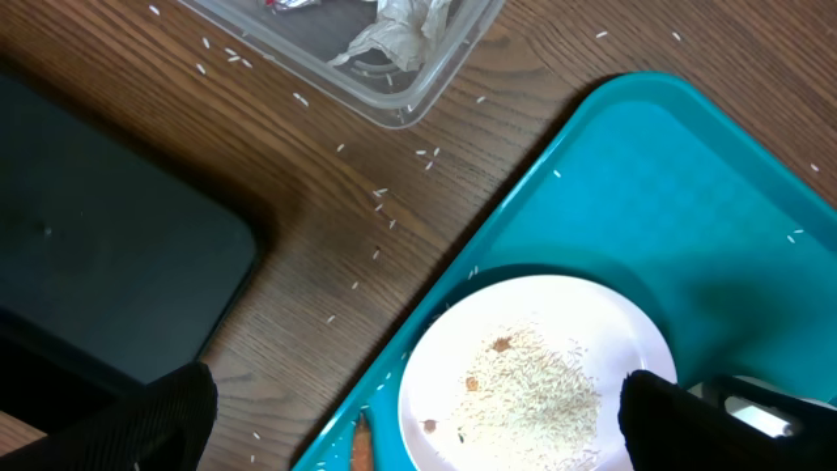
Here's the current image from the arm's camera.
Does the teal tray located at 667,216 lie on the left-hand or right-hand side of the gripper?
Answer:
right
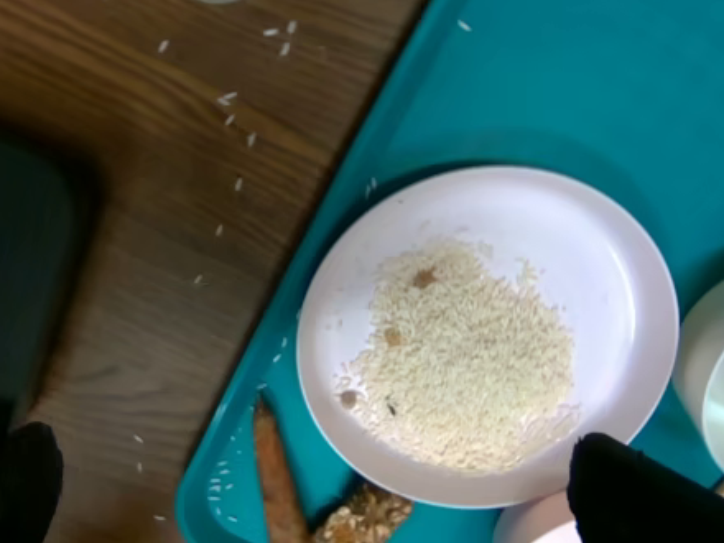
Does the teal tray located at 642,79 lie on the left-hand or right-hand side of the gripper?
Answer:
right
